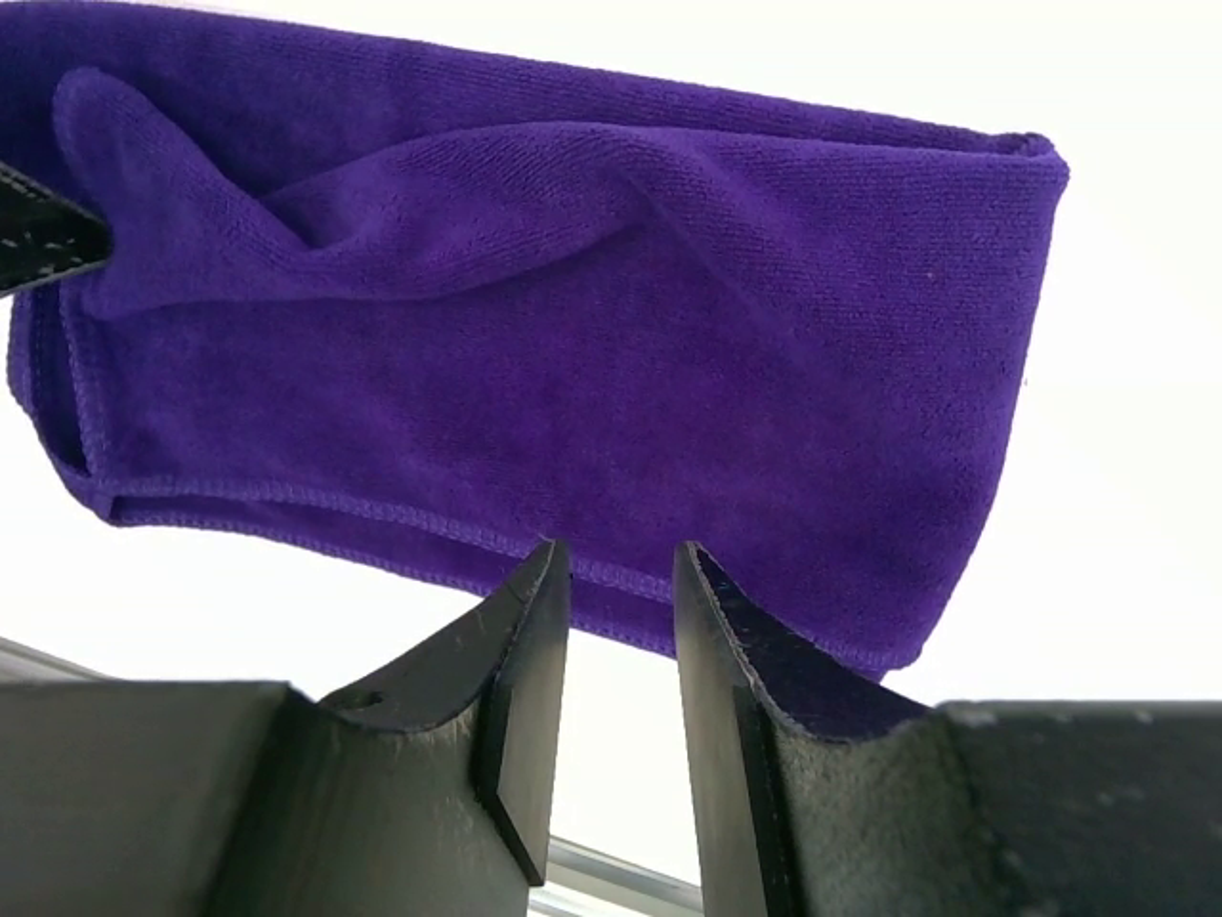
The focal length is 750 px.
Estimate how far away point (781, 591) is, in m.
0.208
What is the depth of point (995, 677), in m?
0.224
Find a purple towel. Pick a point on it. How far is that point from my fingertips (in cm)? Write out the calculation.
Where the fingertips would meet: at (619, 561), depth ≈ 14.9 cm
Purple towel: at (434, 310), depth ≈ 20.4 cm
Forward = object depth − fingertip depth = 20.4 − 14.9 = 5.5 cm
Right of the fingertips ≈ -5.1 cm
Down from the fingertips ≈ -6.1 cm
Total distance = √(forward² + right² + down²) = √(5.5² + (-5.1)² + (-6.1)²) = 9.7 cm
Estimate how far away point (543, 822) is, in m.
0.108
